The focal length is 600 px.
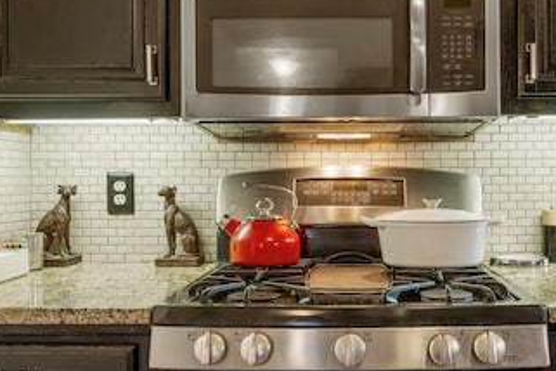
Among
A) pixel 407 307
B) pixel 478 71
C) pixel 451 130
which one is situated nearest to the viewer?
pixel 407 307

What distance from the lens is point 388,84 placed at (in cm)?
155

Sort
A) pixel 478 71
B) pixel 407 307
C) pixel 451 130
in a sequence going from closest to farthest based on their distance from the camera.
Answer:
pixel 407 307
pixel 478 71
pixel 451 130

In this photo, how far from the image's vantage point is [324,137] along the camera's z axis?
1.93 m

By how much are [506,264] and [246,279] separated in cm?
81

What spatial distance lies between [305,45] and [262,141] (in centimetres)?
47

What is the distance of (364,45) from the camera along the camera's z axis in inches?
61.7

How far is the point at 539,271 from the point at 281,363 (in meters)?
0.90

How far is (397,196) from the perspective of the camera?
1.86m

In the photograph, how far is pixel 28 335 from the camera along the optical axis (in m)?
1.39

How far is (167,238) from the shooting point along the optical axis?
79.0 inches

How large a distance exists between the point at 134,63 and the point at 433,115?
0.81 metres

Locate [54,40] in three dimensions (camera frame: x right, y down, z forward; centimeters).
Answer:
(-58, -38, 168)

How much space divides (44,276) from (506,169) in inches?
57.3

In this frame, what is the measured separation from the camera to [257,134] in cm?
196

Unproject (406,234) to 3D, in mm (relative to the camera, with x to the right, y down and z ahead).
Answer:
(324, 124, 1478)

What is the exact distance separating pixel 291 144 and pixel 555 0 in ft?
2.94

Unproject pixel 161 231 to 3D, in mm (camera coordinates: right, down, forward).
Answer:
(-375, 152, 2046)

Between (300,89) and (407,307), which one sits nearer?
(407,307)

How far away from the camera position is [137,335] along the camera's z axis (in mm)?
1362

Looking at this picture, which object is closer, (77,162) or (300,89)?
(300,89)

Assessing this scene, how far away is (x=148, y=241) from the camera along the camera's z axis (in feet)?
6.73

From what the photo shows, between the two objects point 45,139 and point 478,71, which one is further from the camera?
point 45,139
